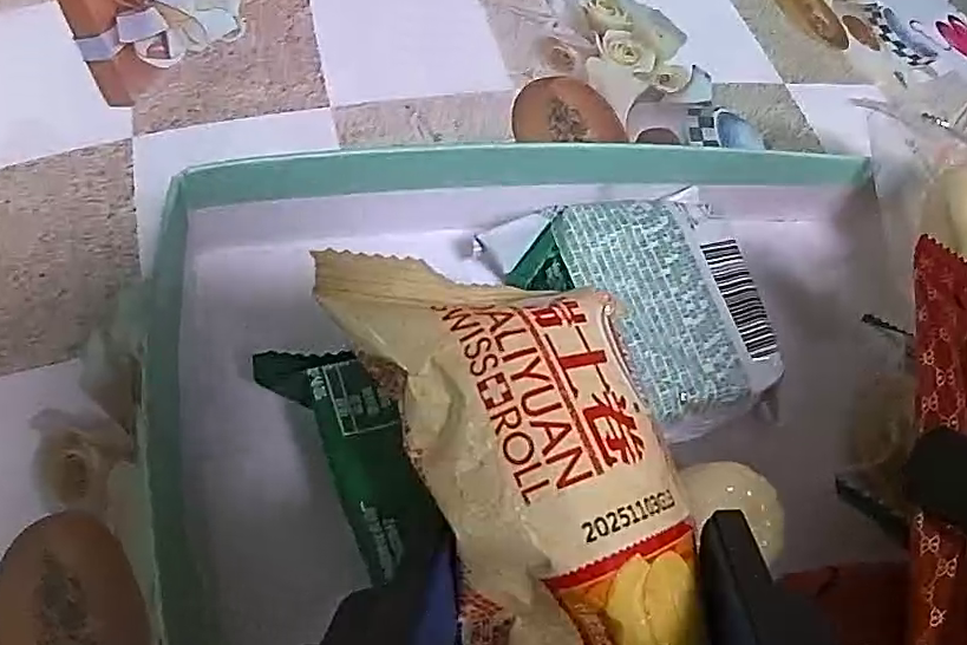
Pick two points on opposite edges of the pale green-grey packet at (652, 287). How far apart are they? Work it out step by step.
Actual span: about 6.8 cm
Endpoints: (568, 205), (767, 399)
Span in the image = sqrt((767 - 568)^2 + (399 - 205)^2) = 278 px
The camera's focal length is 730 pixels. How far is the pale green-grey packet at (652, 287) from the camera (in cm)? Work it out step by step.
Distance from the camera = focal length * actual span / span in the image = 730 * 6.8 / 278 = 17.9 cm
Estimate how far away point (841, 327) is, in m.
0.23
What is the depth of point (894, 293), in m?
0.24
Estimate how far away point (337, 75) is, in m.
0.21
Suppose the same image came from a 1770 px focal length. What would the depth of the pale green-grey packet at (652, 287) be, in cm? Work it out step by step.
Distance from the camera = focal length * actual span / span in the image = 1770 * 6.8 / 278 = 43.3 cm
